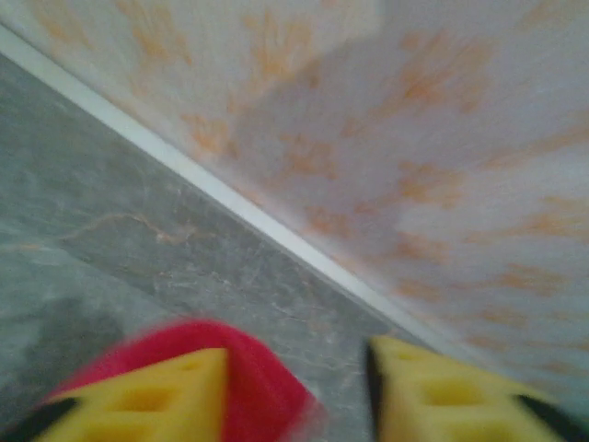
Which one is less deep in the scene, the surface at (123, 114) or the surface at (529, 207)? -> The surface at (529, 207).
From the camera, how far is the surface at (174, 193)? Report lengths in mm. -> 330 millimeters.
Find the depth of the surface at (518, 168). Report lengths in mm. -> 221 millimeters.
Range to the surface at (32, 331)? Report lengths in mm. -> 255 millimeters.
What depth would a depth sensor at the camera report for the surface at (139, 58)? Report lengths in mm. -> 271 millimeters.
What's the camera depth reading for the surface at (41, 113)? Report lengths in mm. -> 288 millimeters.
